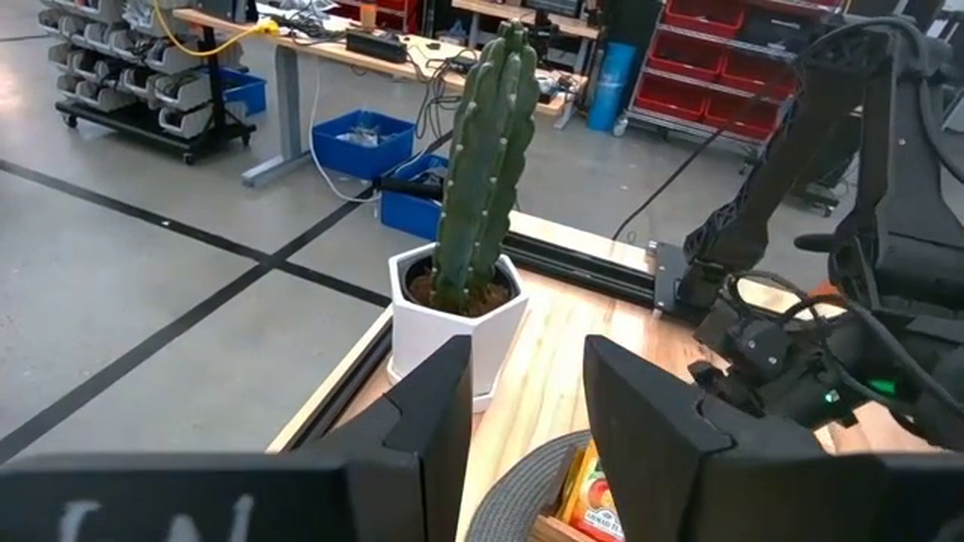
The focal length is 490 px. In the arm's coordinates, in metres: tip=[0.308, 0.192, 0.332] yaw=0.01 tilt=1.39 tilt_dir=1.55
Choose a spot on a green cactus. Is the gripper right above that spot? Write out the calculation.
Green cactus: pixel (493, 134)
Spot straight below the gripper: below the picture
Error right in the picture ≈ -0.001 m
Error up in the picture ≈ 0.287 m
Picture right, in the arm's axes = (cos(yaw), sin(yaw)) = (cos(0.01), sin(0.01)) = (1.000, 0.010)
Picture up, in the arm's axes = (-sin(yaw), cos(yaw)) = (-0.010, 1.000)
Move = error right * picture right + error up * picture up = -0.001 * (1.000, 0.010) + 0.287 * (-0.010, 1.000) = (-0.004, 0.287) m
Goal = tip + move = (0.308, 0.192) + (-0.004, 0.287) = (0.304, 0.479) m
Distance to move = sqrt((-0.004)^2 + 0.287^2) = 0.287 m
Lined up (within 0.02 m)? 0.287 >= 0.02, so no
